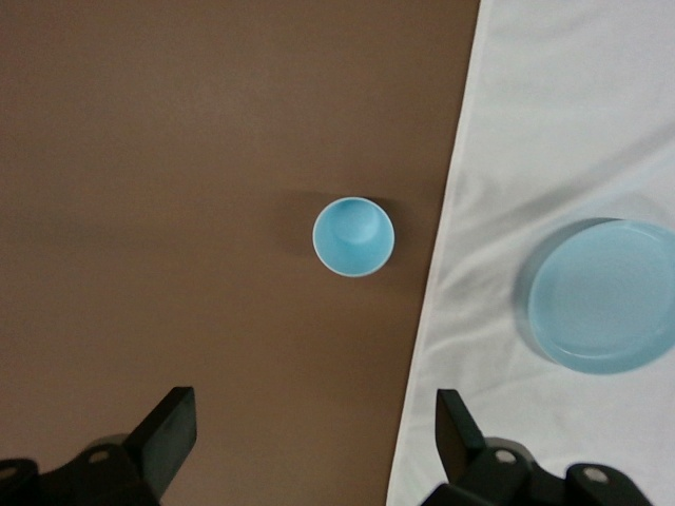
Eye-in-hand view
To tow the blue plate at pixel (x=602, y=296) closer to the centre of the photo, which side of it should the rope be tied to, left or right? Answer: left
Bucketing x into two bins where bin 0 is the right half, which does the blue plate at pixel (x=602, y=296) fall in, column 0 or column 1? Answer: column 0
